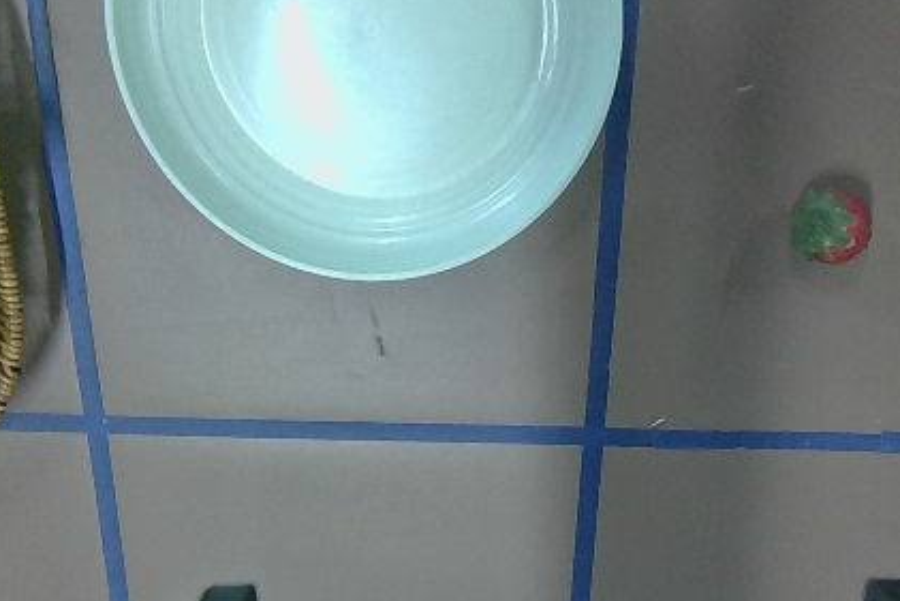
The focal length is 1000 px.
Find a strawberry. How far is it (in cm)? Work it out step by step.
Location: (834, 223)
Opposite edges: (792, 226), (871, 226)
Span in pixels = 871 - 792 = 79 px
True span ~ 3.1 cm
Distance = focal length * true span / span in pixels = 1000 * 3.1 / 79 = 39.2 cm
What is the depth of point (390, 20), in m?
0.398
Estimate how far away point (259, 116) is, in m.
0.410
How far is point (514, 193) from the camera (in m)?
0.411
